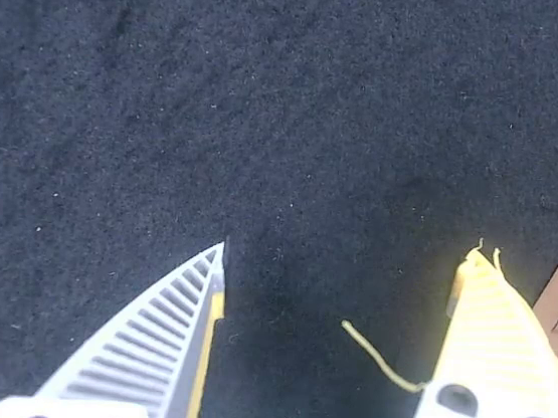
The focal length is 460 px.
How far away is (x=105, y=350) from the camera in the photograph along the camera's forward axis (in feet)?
0.287

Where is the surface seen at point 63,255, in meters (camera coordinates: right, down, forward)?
(-0.069, 0.015, 0.149)

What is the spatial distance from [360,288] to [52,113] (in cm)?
12.3

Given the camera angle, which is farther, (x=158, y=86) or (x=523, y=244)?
(x=523, y=244)

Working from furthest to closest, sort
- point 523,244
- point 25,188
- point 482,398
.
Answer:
1. point 523,244
2. point 25,188
3. point 482,398

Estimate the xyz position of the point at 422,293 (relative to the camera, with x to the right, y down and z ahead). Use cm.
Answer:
(5.5, 3.2, 17.6)

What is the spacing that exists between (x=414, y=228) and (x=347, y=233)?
0.091 ft

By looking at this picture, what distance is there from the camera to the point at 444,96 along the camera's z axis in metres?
0.185

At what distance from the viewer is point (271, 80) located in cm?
16.9

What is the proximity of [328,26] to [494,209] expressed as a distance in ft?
0.325

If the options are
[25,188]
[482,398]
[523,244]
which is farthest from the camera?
[523,244]

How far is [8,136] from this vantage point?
14.8cm

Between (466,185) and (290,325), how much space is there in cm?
9.0

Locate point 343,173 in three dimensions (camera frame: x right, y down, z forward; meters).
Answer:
(0.024, -0.014, 0.172)

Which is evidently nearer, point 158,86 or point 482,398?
point 482,398

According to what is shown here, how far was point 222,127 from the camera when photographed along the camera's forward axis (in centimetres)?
16.3

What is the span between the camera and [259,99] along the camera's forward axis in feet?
0.548

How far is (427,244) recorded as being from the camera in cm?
17.8

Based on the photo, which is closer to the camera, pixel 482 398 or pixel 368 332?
pixel 482 398

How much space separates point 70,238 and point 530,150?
0.182 m

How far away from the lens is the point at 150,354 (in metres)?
0.088

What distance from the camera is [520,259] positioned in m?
0.187

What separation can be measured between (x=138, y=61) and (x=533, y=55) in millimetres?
165
